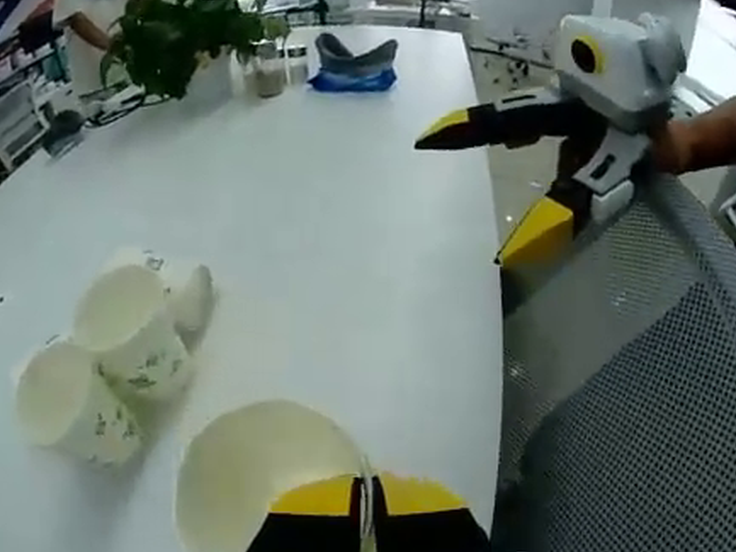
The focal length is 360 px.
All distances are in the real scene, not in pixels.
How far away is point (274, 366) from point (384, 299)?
10.7 cm

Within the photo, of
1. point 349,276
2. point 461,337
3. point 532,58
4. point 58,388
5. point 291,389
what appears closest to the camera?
point 58,388

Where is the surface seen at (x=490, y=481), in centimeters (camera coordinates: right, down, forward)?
(8.2, 13.3, 19.9)

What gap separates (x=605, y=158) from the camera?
6.97 inches

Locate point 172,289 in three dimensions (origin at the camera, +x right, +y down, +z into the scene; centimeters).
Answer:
(-14.5, 0.8, 24.0)

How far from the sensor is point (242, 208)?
395mm

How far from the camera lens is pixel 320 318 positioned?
0.950ft

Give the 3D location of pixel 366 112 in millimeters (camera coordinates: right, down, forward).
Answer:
(-2, -289, 590)

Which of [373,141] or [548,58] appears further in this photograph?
[548,58]

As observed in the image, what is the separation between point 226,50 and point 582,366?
79.9cm

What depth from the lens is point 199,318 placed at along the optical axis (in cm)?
27.1

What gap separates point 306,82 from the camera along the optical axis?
731 mm

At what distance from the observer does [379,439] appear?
0.727ft

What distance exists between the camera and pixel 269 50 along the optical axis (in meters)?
0.615

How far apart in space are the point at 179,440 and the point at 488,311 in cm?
26.7

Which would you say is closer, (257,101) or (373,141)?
(373,141)

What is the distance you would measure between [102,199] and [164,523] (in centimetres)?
47.8

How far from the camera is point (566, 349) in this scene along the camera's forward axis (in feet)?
0.834

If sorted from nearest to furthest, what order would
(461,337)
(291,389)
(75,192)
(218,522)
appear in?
(218,522) → (291,389) → (461,337) → (75,192)

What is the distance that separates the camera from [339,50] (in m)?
0.673

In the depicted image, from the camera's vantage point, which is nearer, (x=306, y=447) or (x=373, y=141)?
(x=306, y=447)

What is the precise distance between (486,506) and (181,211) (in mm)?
438

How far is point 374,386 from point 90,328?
7.92 inches
